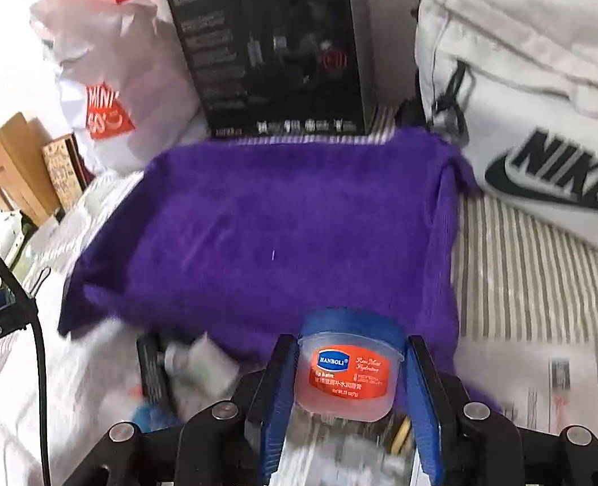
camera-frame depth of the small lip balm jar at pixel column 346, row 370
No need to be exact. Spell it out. ten centimetres
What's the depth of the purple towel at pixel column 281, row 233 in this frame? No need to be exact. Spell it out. thirty centimetres
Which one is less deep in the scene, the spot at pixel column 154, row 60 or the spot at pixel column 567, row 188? the spot at pixel column 567, row 188
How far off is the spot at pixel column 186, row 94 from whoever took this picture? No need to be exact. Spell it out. forty-one centimetres
